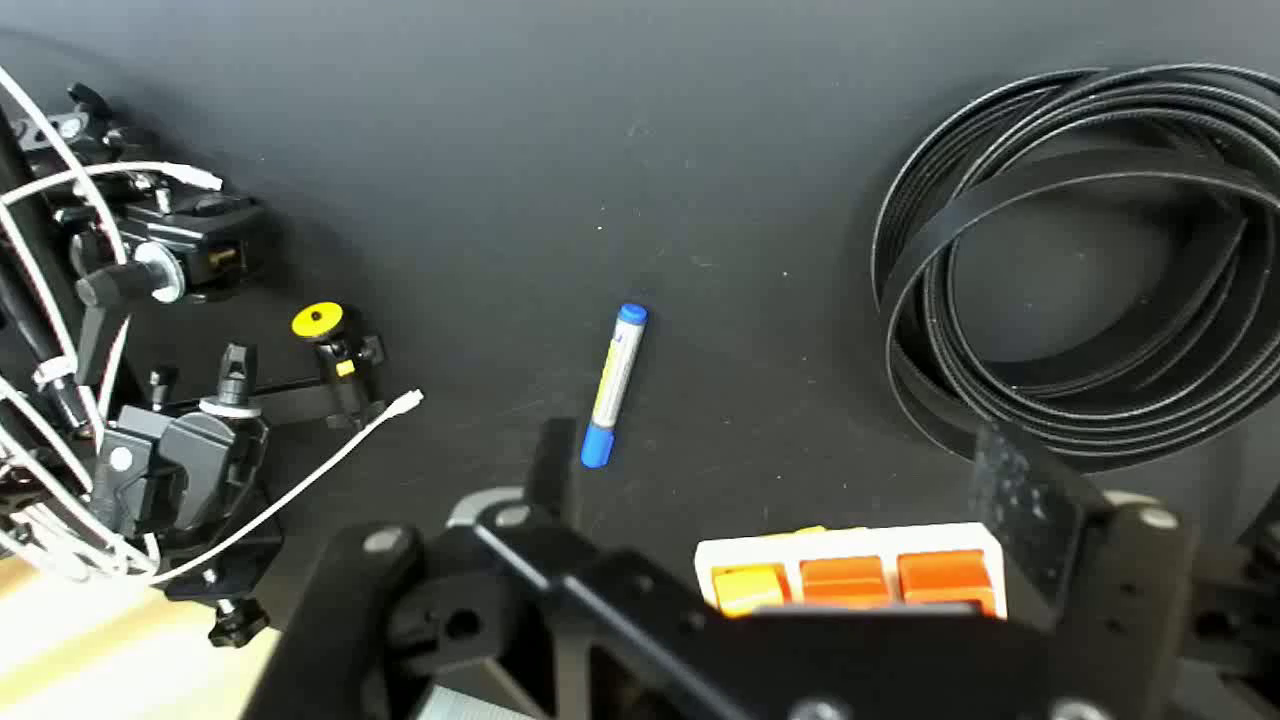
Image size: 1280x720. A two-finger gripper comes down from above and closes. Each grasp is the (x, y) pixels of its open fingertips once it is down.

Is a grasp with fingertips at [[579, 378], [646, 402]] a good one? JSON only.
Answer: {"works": true}

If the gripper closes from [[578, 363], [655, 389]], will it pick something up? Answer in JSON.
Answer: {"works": true}

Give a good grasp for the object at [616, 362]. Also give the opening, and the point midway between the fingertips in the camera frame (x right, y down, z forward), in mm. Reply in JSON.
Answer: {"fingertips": [[589, 377], [639, 393]], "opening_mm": 37, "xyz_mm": [-21, 15, 516]}

